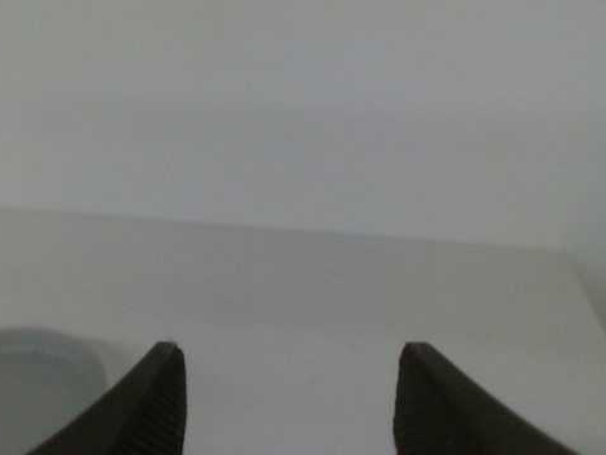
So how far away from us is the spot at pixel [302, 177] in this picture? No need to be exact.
68 cm

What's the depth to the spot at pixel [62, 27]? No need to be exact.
63 cm

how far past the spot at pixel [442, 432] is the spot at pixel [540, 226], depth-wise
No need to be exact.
58 cm

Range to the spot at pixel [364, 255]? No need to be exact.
65 cm

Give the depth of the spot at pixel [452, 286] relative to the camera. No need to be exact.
60 cm

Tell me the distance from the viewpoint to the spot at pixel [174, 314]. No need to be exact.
55 cm

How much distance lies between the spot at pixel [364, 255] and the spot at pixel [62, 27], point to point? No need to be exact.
43 cm

